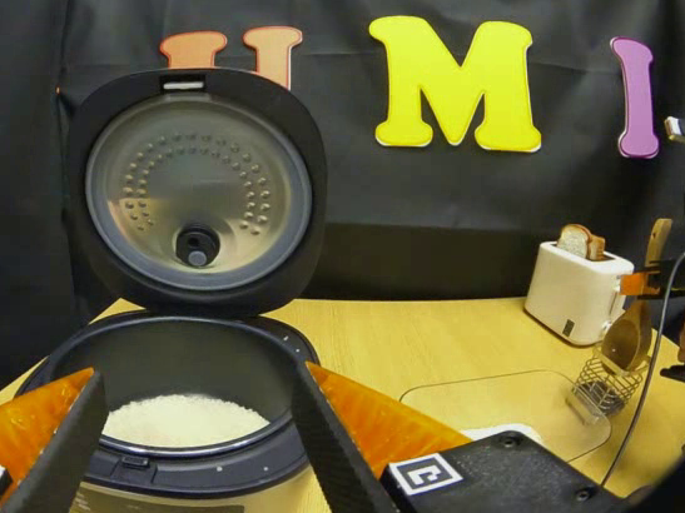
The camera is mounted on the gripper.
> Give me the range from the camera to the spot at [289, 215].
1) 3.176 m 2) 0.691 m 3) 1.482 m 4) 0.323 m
4
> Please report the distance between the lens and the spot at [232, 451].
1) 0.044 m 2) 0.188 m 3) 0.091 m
2
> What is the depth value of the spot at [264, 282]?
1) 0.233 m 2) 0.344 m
2
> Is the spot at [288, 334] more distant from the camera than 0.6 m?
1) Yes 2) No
2
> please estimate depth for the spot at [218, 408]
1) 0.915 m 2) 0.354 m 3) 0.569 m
2
